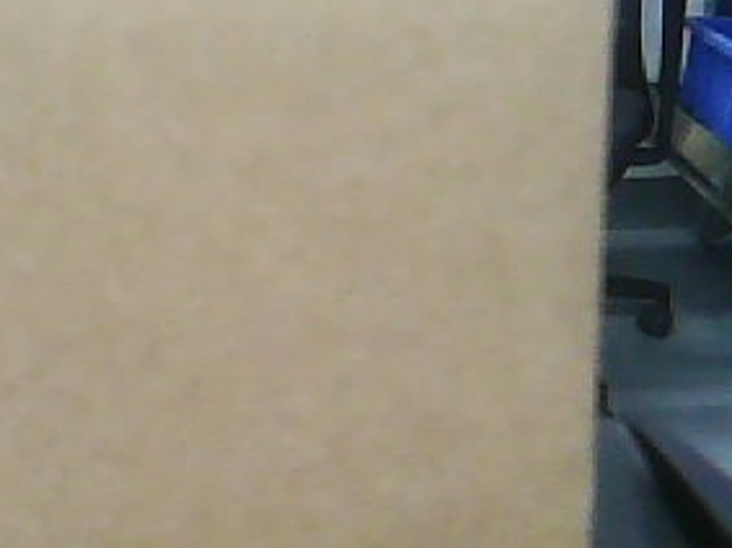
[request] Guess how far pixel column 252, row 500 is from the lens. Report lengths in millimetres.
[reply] 79
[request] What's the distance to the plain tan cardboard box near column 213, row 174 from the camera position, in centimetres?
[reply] 7.5
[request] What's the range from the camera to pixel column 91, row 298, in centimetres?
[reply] 7.5
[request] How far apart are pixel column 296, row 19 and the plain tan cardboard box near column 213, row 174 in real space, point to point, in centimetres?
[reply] 1.0
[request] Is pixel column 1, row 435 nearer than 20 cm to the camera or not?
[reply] yes
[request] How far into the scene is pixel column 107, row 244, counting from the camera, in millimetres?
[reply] 74
